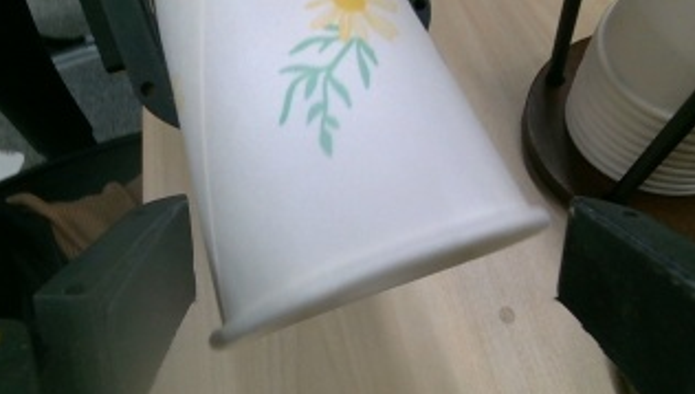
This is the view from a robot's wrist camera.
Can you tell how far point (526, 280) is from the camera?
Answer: It's roughly 19.5 centimetres from the lens.
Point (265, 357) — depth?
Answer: Its depth is about 19.4 centimetres.
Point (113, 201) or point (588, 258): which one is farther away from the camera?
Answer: Point (113, 201) is the more distant one.
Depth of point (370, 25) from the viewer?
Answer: About 7.3 centimetres from the camera.
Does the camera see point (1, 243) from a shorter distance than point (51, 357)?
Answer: no
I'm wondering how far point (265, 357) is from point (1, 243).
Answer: Around 22.1 centimetres, point to point.
